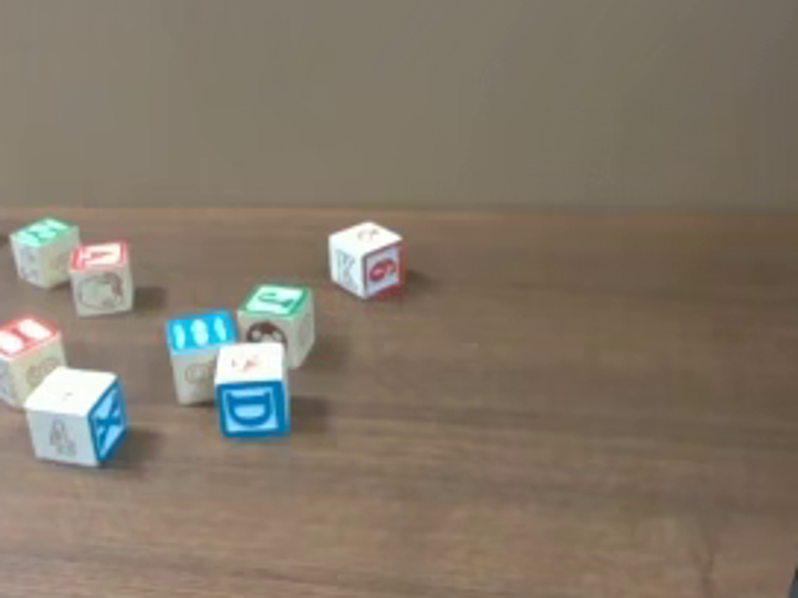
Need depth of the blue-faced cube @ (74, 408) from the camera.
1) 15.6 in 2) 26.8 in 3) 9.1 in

1

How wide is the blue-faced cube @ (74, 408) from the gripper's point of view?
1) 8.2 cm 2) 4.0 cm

2

